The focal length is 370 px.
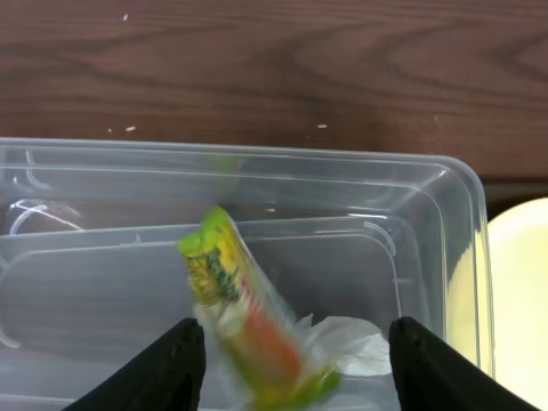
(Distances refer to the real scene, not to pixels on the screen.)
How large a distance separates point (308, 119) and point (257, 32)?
0.101m

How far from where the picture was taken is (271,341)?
0.660ft

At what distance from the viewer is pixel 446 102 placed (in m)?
0.303

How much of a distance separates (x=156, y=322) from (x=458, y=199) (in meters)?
0.211

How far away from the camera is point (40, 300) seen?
27.5 centimetres

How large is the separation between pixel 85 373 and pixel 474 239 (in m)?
0.261

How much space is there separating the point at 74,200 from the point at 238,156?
0.160 metres

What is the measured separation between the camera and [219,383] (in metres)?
0.247

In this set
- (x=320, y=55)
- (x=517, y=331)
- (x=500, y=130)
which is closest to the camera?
(x=517, y=331)

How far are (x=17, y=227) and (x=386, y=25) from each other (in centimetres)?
34.9

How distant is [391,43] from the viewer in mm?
324

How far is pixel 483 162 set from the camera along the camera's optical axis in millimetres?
284

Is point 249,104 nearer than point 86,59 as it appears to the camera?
Yes

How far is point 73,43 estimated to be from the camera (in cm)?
35.1

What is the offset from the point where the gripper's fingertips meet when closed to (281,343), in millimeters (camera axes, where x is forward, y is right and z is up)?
(106, 0, -41)

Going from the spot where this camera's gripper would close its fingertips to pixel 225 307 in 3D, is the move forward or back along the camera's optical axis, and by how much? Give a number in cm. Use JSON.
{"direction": "forward", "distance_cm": 11.6}

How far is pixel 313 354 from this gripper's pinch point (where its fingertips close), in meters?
0.116

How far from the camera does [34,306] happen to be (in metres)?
0.274

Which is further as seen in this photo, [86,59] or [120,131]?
[86,59]

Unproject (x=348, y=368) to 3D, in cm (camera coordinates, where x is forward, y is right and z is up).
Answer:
(20.9, 4.3, -9.3)

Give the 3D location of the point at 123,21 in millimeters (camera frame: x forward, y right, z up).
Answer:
(354, -140, 173)

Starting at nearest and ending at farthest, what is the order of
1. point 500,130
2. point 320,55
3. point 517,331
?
point 517,331
point 500,130
point 320,55

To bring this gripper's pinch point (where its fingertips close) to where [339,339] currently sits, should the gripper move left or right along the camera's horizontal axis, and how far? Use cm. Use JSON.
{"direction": "right", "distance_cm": 3.4}

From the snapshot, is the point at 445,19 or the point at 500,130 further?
the point at 445,19

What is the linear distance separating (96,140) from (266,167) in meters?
0.175

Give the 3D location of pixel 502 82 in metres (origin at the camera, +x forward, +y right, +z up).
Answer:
(0.305, 0.196, 0.105)

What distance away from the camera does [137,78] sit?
13.11 inches
